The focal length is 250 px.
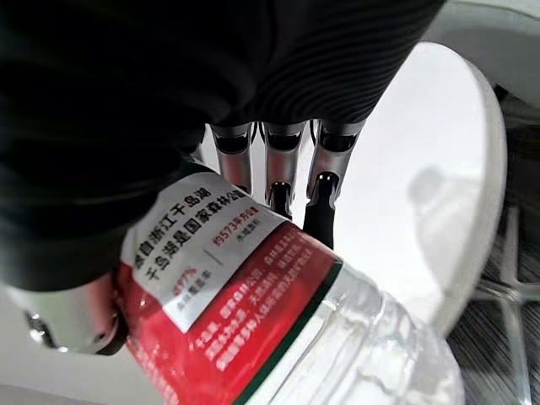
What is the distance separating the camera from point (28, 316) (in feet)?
0.227

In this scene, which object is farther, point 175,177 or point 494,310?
point 494,310

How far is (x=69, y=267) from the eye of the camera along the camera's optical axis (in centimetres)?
6.1

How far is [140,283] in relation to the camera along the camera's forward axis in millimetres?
74

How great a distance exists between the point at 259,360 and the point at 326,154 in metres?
0.094

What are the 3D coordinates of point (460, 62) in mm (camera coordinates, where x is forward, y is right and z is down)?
(252, 198, -151)

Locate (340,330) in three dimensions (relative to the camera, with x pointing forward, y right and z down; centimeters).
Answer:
(7.1, 2.2, 3.3)

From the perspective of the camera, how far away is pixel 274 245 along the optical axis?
0.078 metres

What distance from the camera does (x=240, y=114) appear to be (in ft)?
0.249

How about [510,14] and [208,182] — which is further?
[510,14]

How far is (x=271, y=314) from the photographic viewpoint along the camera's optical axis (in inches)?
2.73

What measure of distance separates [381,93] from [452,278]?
19.2 cm

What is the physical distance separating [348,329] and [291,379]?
0.068 feet

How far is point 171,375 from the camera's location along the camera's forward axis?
70mm

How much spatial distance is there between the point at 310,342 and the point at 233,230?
38 mm

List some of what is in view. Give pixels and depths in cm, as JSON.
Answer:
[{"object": "label", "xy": [224, 291], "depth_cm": 7.1}]

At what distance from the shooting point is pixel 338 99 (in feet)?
0.237

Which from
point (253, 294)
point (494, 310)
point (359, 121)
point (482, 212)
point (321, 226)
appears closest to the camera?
point (253, 294)
